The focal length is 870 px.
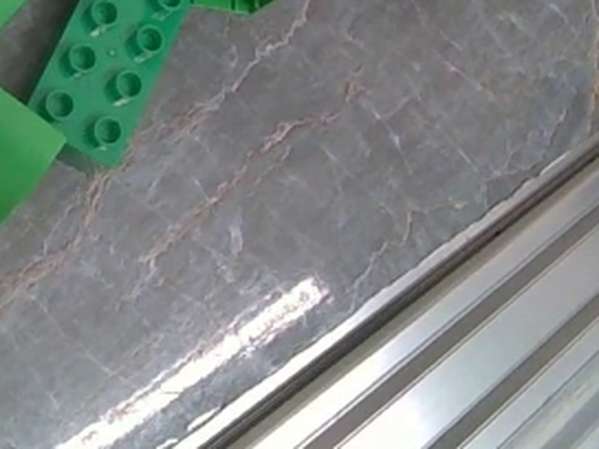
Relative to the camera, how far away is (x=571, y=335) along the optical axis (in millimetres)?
371

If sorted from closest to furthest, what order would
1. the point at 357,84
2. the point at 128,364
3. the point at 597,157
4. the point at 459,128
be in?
the point at 128,364, the point at 357,84, the point at 459,128, the point at 597,157

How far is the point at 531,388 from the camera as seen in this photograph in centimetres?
35.7

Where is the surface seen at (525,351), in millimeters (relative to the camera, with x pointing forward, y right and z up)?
(357, 85, -47)

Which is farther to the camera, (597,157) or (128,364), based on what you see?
(597,157)

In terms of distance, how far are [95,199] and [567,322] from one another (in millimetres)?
203

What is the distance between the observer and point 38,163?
225 mm

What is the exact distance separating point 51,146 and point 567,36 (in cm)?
25.0

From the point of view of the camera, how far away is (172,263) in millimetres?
277

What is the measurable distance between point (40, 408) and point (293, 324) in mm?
90

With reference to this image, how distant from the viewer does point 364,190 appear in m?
0.321

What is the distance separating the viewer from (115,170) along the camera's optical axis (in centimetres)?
26.8

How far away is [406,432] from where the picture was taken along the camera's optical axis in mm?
323

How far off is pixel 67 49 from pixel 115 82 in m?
0.017

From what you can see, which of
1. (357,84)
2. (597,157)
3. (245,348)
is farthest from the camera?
(597,157)

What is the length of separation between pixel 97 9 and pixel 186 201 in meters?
0.069

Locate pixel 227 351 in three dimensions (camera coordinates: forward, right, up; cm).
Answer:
(28.6, -2.4, -4.0)

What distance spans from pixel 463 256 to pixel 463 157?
0.038 meters

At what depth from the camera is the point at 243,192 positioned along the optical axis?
29.3cm

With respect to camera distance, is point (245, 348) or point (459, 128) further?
point (459, 128)

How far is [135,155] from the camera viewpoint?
0.273 meters

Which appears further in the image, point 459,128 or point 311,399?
point 459,128

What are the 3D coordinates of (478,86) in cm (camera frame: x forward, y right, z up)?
(35.6, 7.1, 5.6)
